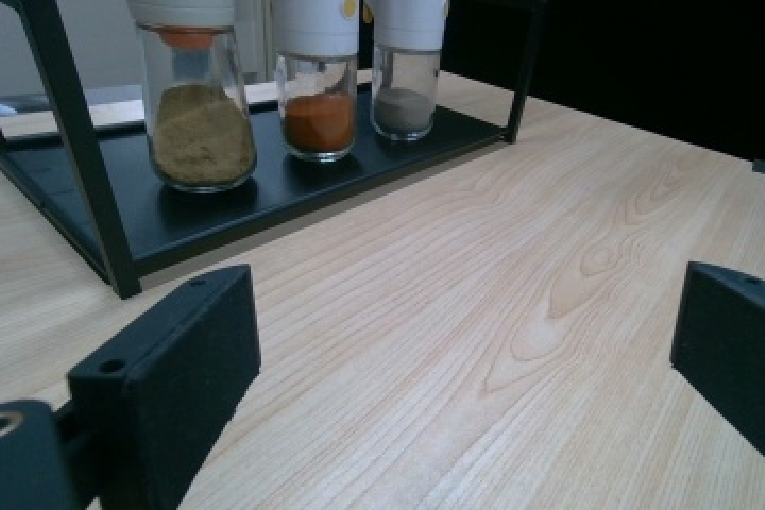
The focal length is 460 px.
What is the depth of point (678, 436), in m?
0.226
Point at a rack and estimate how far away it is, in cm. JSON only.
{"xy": [137, 226], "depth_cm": 30.5}
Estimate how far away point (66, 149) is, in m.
0.215
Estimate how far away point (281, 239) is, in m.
0.331
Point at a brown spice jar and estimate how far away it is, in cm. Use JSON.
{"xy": [317, 113], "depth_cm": 38.7}
